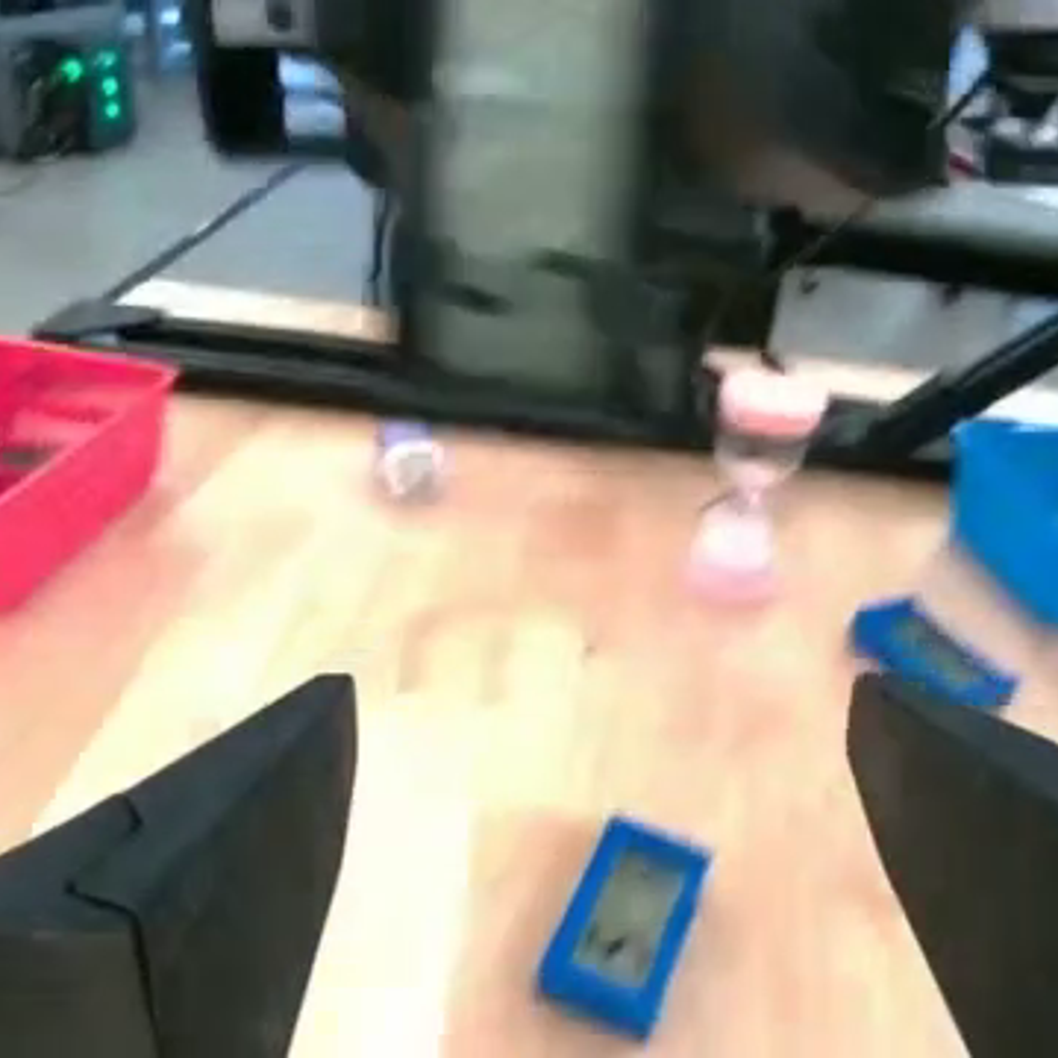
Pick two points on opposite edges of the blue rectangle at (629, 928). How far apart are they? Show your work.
Actual span: about 3.5 cm
Edge pixels: (568, 905), (683, 948)
Span in the image = sqrt((683 - 568)^2 + (948 - 905)^2) = 123 px
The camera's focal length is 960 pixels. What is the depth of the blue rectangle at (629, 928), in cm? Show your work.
Distance = focal length * actual span / span in the image = 960 * 3.5 / 123 = 27.3 cm
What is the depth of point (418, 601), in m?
0.420
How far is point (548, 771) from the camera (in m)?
0.342
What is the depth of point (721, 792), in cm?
34.0
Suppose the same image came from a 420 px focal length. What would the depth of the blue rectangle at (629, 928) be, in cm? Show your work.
Distance = focal length * actual span / span in the image = 420 * 3.5 / 123 = 12.0 cm
